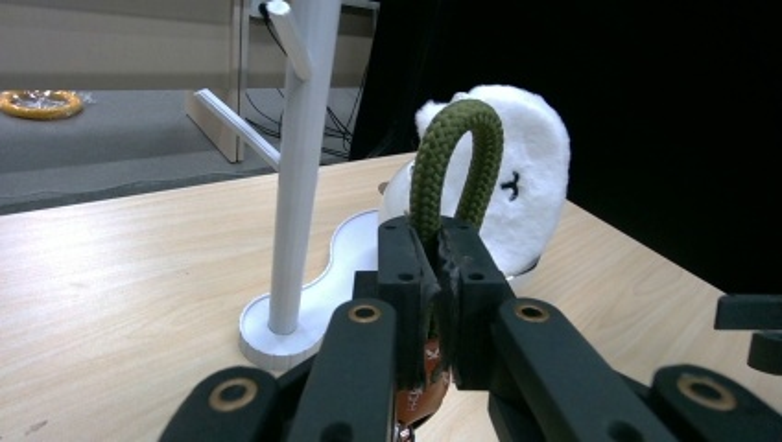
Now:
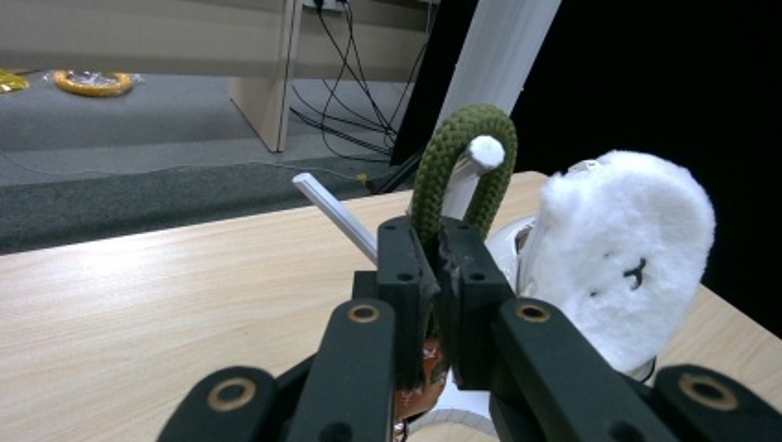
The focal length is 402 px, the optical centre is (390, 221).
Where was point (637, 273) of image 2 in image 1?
[513, 186]
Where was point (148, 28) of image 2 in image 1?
[94, 45]
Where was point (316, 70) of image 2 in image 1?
[269, 79]
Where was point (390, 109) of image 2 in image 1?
[346, 114]
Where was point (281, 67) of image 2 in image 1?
[233, 77]
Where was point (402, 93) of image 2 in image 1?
[356, 97]
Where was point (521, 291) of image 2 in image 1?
hidden
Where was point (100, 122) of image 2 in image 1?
[50, 144]
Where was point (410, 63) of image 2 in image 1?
[360, 68]
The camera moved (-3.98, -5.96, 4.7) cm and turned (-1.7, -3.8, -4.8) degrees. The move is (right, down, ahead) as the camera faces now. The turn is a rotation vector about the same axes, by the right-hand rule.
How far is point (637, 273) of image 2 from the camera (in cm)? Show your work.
Same point in image 1: (513, 186)
Lens distortion: small
Without the rotation = (513, 186) rotated by (1.7, 3.8, 4.8) degrees = (546, 185)
Disparity in x = 546 - 637 = -91 px
Pixels from centre = 546 - 390 = 156 px
Depth = (focal length * move right - pixels from centre * move ahead) / disparity = (402 * (-3.98) - 156 * 4.7) / (-91) = (-1599.96 - 733.2) / (-91) = -2333.16 / (-91) = 25.6 cm
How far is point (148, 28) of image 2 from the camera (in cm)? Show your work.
Same point in image 1: (94, 45)
Lens distortion: small
Without the rotation = (94, 45) rotated by (1.7, 3.8, 4.8) degrees = (145, 16)
Disparity in y = 16 - 28 = -12 px
Pixels from centre = 16 - 221 = -205 px
Depth = (focal length * move down - pixels from centre * move ahead) / disparity = (402 * (-5.96) - (-205) * 4.7) / (-12) = (-2395.92 - (-963.5)) / (-12) = -1432.42 / (-12) = 119.4 cm
